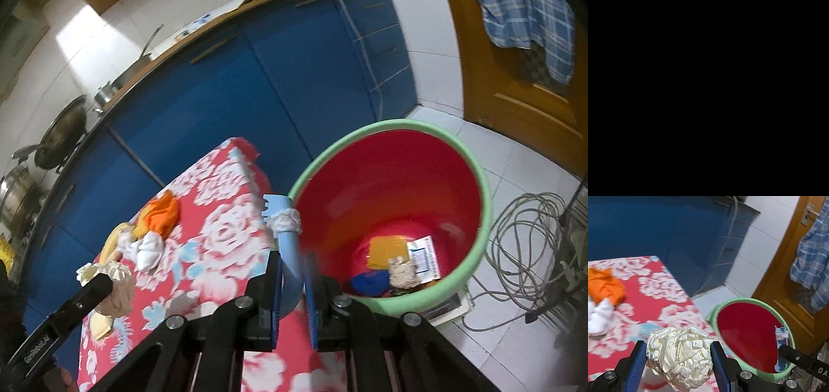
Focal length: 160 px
(1) From where the camera sits, does pixel (658, 385) lie nearer than pixel (797, 294)?
Solution: Yes
(2) Could you estimate how much farther pixel (698, 304) is from the camera than pixel (610, 320)? Roughly is fine.
Solution: 980mm
(3) Length of the straight line joining pixel (722, 242) and pixel (658, 385)? Roughly is fine.
Solution: 1021mm
(4) What depth does the camera see pixel (795, 337) at? Roughly is fine.
Solution: 1177mm
(5) Find the real distance, not the image one, between pixel (698, 304) and pixel (610, 320). Roughly is fine.
Solution: 984mm
(6) What's the camera's distance to pixel (722, 242)? Roughly is fine.
Solution: 1062mm
(7) At what distance from the camera does pixel (702, 267) appear? Roughly is fine.
Solution: 1064mm
(8) Length of the straight line joining pixel (795, 337) and pixel (702, 267)? Roughly is fine.
Solution: 976mm
